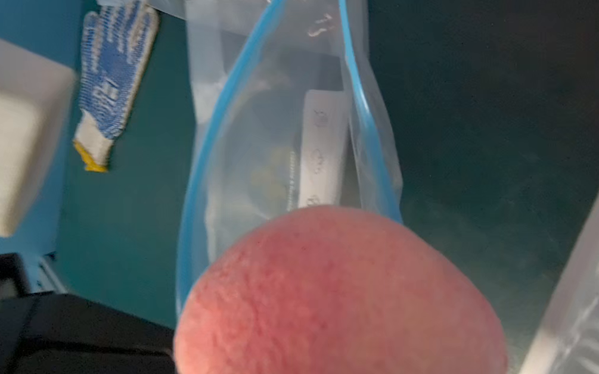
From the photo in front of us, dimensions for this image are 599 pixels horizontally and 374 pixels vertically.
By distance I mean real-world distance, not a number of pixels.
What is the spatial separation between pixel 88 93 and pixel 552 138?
0.534 meters

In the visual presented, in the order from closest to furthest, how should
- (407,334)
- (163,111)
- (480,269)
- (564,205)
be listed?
(407,334) < (564,205) < (480,269) < (163,111)

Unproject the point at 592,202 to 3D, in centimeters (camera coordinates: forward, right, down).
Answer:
(16.4, 12.6, 0.6)

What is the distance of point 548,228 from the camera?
0.175 meters

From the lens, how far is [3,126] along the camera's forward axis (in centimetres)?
7.2

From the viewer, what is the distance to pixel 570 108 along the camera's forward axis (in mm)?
170

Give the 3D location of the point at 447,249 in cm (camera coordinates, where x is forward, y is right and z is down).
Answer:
(20.9, 8.0, 3.1)

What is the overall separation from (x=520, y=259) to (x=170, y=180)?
0.322 meters

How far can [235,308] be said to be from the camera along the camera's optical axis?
0.250 ft

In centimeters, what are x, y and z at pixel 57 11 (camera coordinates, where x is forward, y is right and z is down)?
(56.0, -31.8, -21.6)

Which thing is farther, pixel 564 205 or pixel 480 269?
pixel 480 269

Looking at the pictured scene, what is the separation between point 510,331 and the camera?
0.612ft

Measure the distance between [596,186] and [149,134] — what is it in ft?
1.292

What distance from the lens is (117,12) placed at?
0.477m

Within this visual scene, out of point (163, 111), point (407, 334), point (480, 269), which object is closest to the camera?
point (407, 334)

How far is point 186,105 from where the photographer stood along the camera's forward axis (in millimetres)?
382

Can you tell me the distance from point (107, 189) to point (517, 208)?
0.468m

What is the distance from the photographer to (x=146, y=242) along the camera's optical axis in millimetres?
440

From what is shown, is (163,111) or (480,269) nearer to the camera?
(480,269)

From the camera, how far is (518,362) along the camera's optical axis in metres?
0.184

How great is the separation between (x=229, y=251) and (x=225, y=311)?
14 mm
